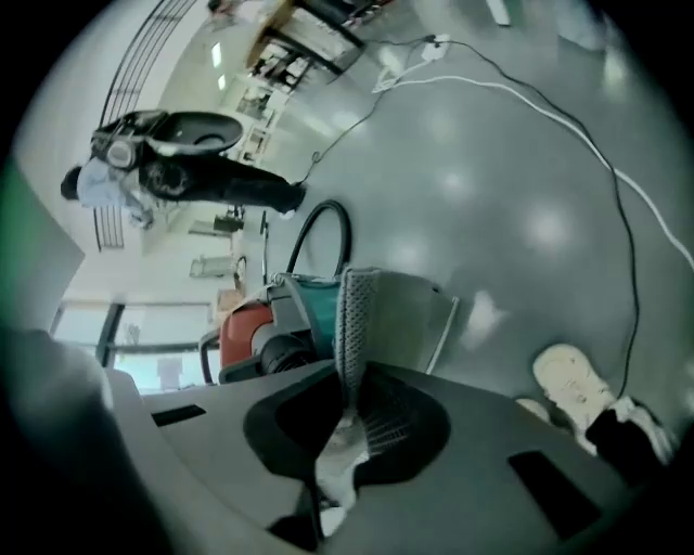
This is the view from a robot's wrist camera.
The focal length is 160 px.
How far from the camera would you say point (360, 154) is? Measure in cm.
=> Around 62.8 centimetres.
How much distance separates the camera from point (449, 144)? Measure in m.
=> 0.365 metres from the camera.
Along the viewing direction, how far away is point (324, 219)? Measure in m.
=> Its depth is about 0.775 metres.
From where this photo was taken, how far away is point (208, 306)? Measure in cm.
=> It's 265.8 centimetres away.
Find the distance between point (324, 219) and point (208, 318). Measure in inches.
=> Looks like 127.8 inches.
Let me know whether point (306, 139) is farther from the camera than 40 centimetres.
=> Yes
